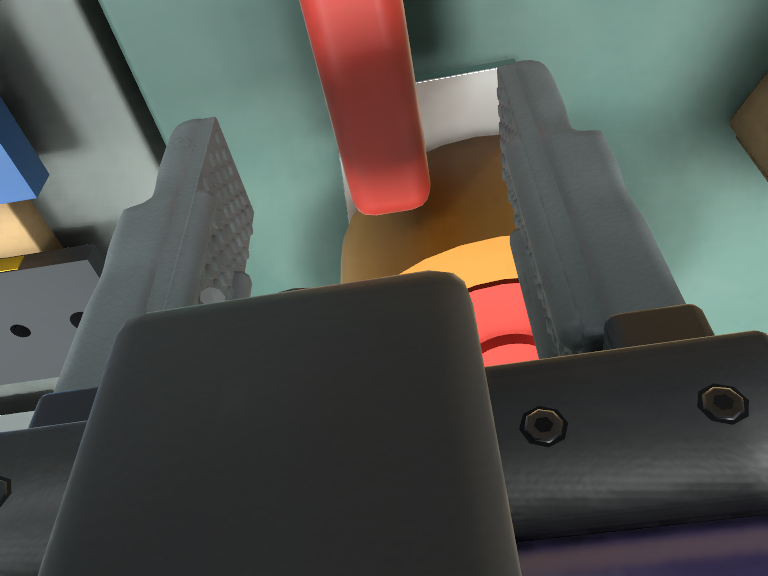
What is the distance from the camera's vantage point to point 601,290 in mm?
93

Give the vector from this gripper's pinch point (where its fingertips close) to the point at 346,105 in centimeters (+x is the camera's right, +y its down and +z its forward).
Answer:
(-0.5, -1.0, 0.3)

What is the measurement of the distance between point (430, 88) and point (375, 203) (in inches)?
1.84

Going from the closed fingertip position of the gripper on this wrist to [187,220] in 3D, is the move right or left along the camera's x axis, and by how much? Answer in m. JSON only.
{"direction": "left", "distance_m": 0.031}

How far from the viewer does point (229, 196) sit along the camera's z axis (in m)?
0.147

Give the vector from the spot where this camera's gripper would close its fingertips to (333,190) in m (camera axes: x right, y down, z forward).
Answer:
(-0.013, -0.001, 0.077)

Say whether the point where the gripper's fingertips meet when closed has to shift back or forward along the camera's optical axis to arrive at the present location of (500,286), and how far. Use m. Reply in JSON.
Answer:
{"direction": "forward", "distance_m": 0.036}

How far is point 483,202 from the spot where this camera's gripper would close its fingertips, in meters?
0.048

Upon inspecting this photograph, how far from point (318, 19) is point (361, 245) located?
0.271 ft

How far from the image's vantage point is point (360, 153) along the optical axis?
16.8 centimetres

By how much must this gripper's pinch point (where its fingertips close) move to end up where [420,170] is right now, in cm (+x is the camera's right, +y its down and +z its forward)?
(1.4, 0.3, 1.9)

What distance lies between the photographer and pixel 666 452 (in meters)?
0.065

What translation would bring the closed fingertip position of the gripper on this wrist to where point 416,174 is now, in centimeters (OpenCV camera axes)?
(1.3, 0.4, 1.9)

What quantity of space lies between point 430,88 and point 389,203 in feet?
0.149

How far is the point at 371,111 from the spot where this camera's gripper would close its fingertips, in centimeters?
1.0

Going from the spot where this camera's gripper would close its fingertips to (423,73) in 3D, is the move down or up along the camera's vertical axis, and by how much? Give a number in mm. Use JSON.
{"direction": "up", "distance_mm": 31}

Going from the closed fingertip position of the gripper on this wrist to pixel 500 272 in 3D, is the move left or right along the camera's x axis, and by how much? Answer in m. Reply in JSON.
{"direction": "right", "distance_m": 0.037}

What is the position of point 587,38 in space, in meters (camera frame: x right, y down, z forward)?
(0.059, -0.073, 0.197)

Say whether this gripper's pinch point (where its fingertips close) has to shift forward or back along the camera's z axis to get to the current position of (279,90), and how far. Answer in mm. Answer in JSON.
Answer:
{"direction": "forward", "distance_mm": 50}

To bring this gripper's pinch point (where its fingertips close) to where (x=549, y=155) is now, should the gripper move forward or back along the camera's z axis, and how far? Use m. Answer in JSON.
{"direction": "back", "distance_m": 0.039}
